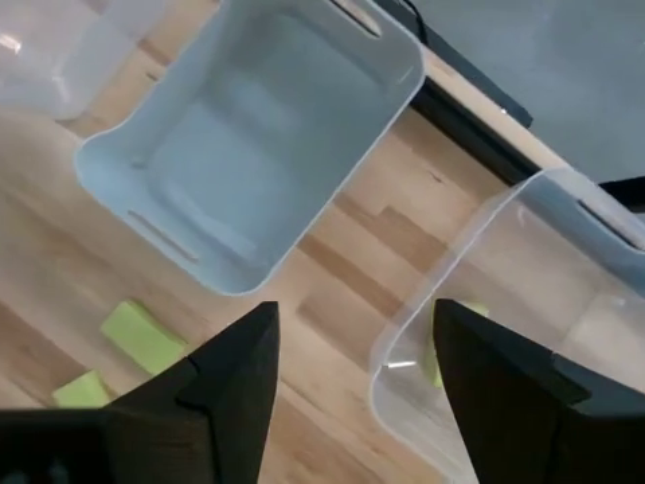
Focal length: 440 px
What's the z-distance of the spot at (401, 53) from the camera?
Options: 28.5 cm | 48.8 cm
28.5 cm
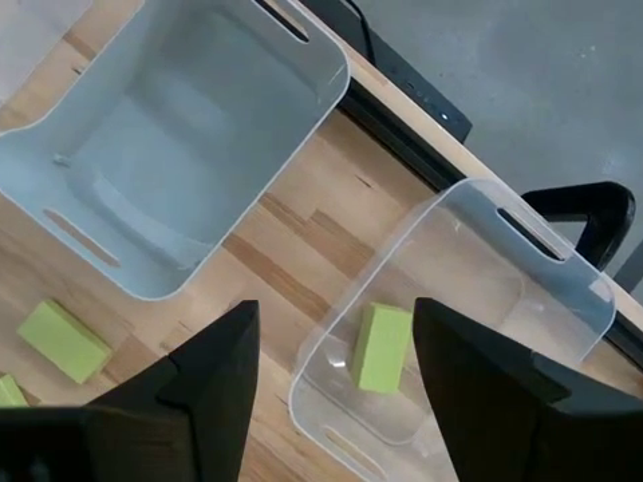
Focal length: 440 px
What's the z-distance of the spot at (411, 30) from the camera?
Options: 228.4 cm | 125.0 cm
125.0 cm
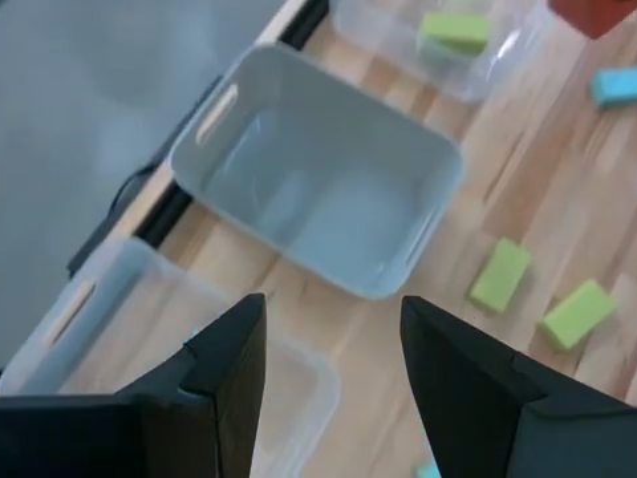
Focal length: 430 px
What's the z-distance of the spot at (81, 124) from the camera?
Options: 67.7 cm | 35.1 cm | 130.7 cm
130.7 cm
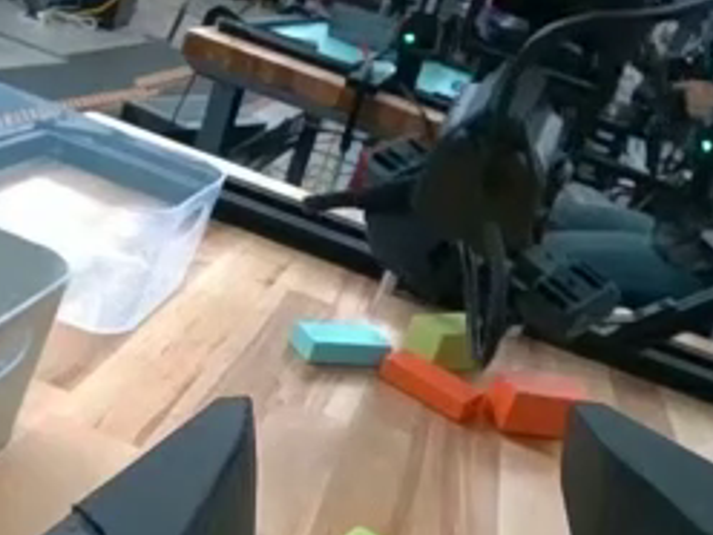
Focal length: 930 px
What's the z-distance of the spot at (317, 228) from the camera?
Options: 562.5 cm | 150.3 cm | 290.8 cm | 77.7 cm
77.7 cm
